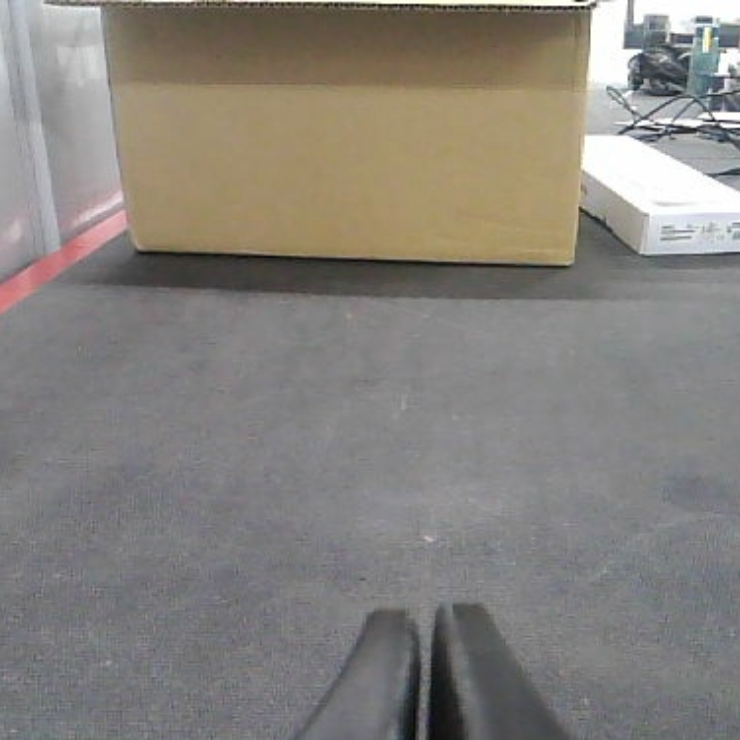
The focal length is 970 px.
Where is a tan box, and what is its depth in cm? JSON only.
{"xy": [349, 128], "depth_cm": 93.8}
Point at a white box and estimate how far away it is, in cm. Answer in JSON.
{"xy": [660, 205], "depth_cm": 104.9}
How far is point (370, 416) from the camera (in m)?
0.628
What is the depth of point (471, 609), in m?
0.117
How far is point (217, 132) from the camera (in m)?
0.949
